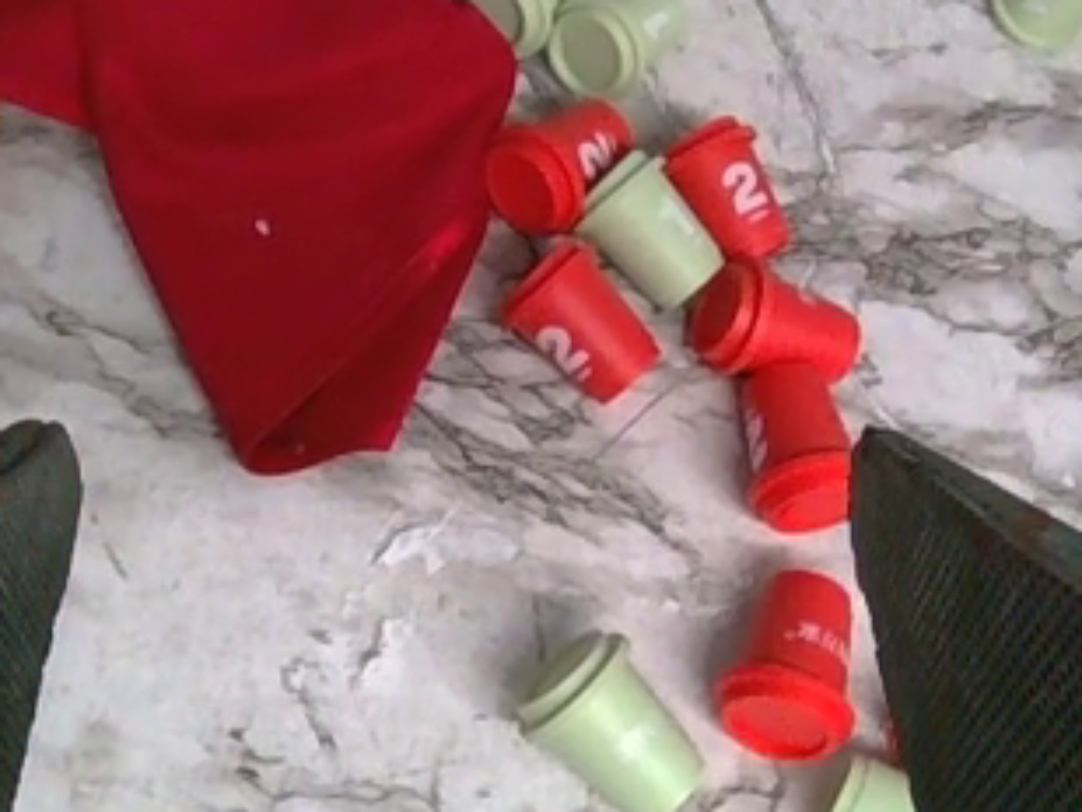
Query: If a laser dot intended for the green capsule located at 614,729 fell on the red capsule located at 789,670, would the dot be off to the right or left of where it should be?
Result: right
Query: To keep a tool well away from the red capsule located at 789,670, on which side of the green capsule located at 614,729 should it wait, left or right in the image?
Result: left
